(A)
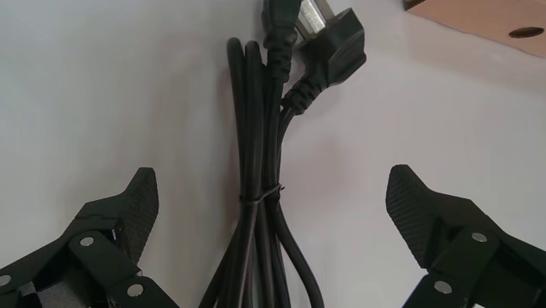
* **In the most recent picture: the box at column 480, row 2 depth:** 230 millimetres
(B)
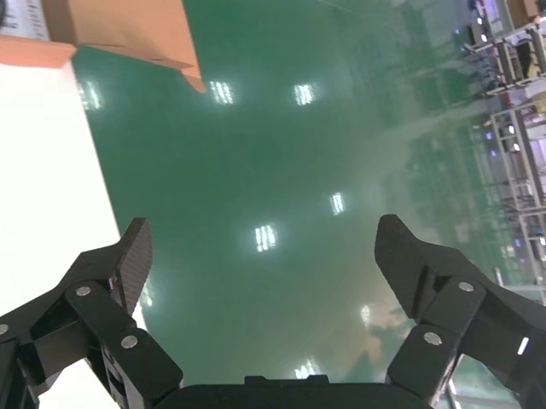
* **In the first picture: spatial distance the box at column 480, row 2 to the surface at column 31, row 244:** 279 millimetres
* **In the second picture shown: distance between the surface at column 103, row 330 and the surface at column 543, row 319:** 106 millimetres
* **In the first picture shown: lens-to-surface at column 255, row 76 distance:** 170 millimetres
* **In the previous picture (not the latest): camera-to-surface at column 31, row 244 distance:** 153 millimetres
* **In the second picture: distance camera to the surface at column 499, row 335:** 102 millimetres
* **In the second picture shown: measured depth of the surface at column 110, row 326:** 84 millimetres
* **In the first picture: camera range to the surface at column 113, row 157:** 172 millimetres
